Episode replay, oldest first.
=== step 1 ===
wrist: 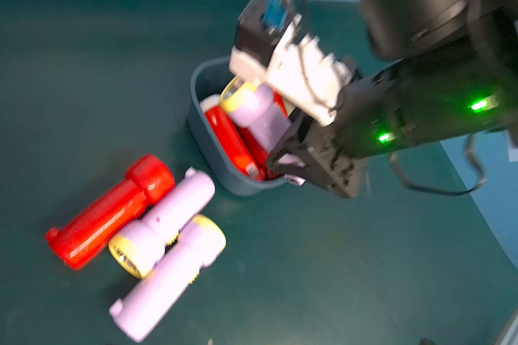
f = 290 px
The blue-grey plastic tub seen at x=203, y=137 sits 280 millimeters from the gripper's fingertips.
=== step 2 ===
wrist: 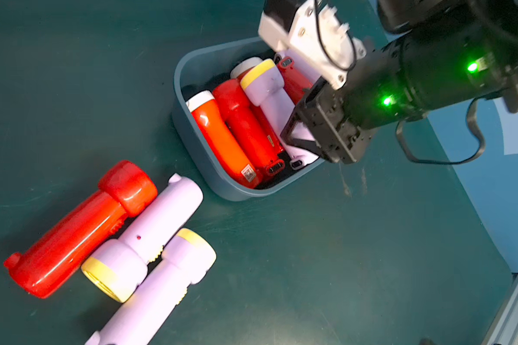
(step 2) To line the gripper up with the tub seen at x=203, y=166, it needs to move 70 millimeters to the left.
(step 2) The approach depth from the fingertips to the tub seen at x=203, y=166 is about 221 millimeters.
